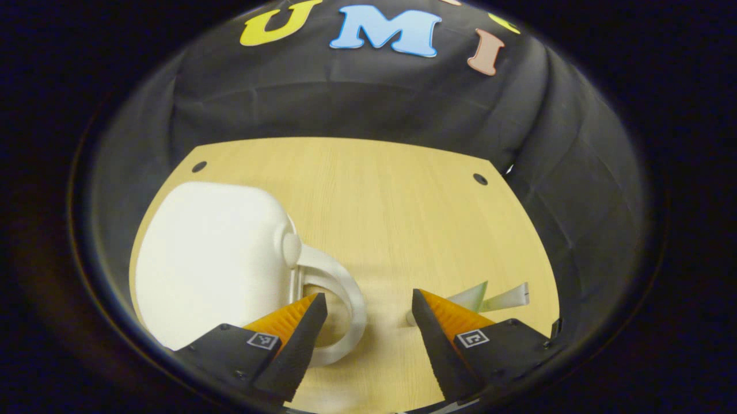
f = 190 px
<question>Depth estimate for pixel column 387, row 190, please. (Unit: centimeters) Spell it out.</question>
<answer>forty-six centimetres</answer>
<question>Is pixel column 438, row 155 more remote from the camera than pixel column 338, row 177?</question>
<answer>yes</answer>
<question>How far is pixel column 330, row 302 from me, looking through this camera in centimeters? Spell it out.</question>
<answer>twenty-six centimetres</answer>
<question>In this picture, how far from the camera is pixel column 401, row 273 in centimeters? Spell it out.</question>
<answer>thirty-two centimetres</answer>
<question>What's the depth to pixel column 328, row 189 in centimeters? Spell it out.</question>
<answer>forty-three centimetres</answer>
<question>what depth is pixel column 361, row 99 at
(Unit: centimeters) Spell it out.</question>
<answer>sixty-three centimetres</answer>
